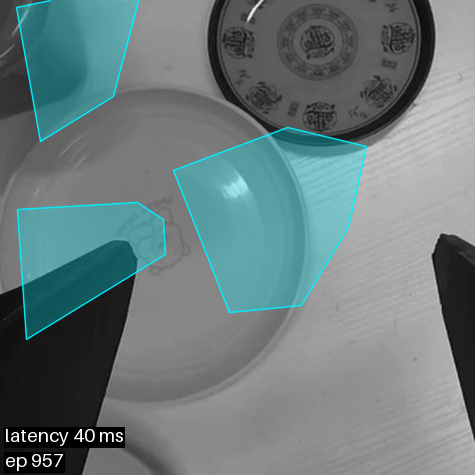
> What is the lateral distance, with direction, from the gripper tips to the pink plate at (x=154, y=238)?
Left by 9.2 centimeters
